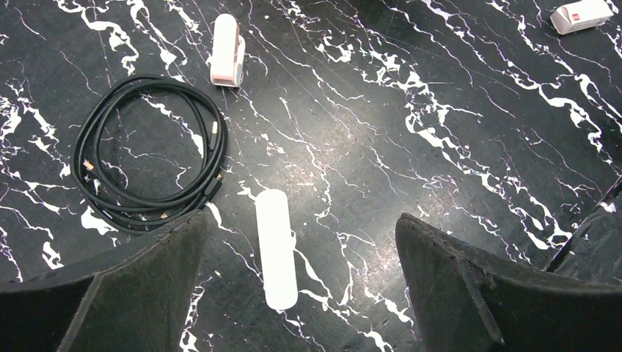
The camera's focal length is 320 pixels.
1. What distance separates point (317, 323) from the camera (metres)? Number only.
0.306
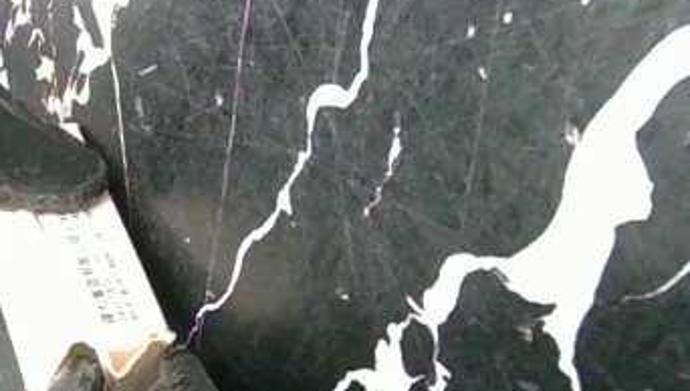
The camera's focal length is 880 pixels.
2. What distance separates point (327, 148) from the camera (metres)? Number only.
0.116
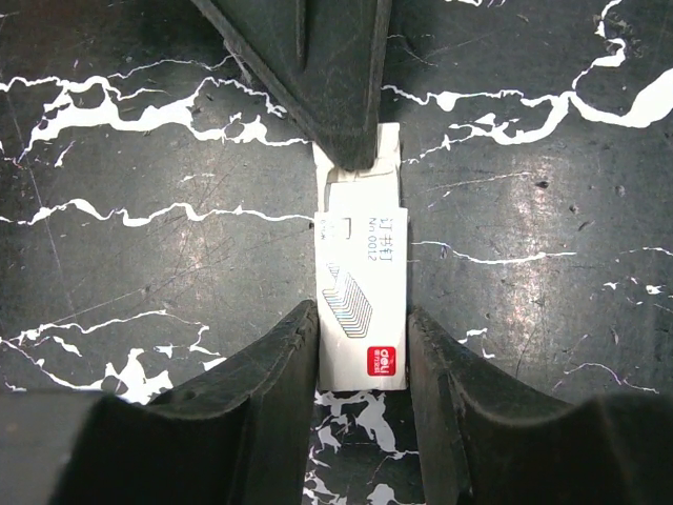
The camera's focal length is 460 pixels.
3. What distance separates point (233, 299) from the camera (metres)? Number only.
0.161
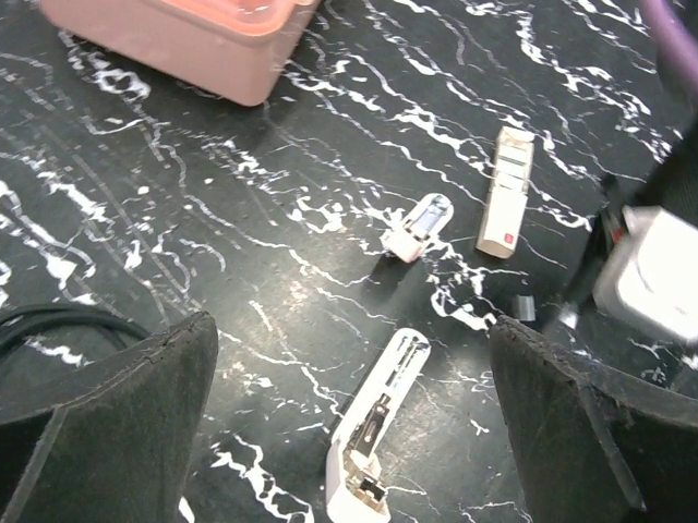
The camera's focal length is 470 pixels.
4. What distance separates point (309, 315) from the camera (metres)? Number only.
0.356
